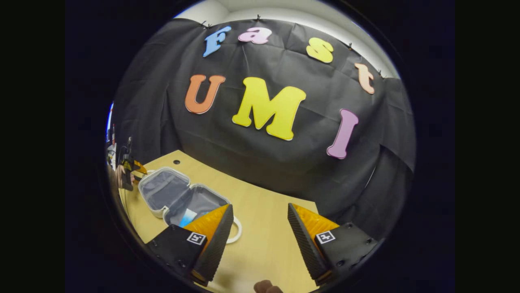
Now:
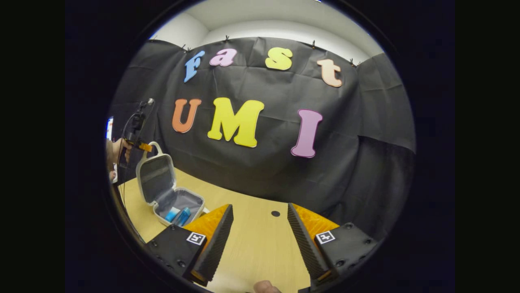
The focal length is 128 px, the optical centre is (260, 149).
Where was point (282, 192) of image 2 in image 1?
[306, 190]
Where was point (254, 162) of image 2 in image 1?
[287, 157]
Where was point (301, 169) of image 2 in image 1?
[330, 169]
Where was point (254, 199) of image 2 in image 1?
[276, 196]
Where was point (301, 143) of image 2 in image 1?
[337, 143]
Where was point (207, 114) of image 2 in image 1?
[233, 95]
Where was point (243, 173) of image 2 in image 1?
[270, 168]
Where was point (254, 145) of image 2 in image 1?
[290, 138]
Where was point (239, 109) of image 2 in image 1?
[276, 94]
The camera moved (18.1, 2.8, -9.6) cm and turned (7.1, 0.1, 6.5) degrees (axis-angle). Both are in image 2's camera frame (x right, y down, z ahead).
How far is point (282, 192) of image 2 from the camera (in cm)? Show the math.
Same point in image 1: (306, 190)
Lens distortion: too large to triangulate
Depth by eye ~ 79.2 cm
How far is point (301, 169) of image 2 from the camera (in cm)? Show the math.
Same point in image 1: (330, 169)
Lens distortion: too large to triangulate
Depth by eye ~ 76.0 cm
